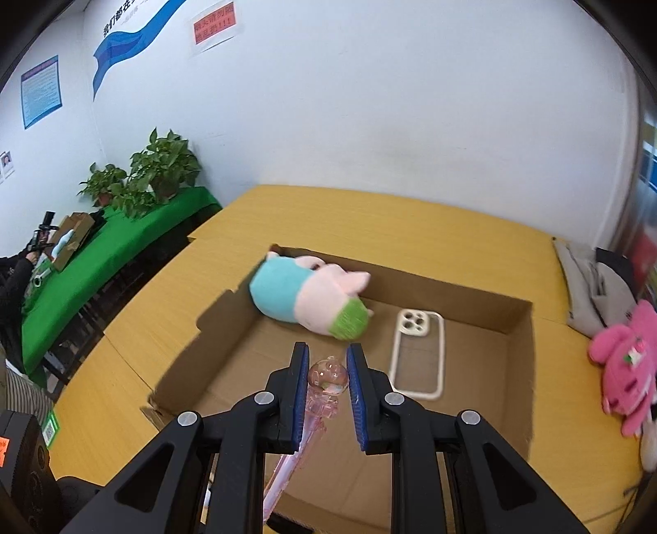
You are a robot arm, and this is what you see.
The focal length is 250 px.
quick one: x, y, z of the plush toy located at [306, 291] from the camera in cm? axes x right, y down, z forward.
(-2.6, 1.2, 34.7)
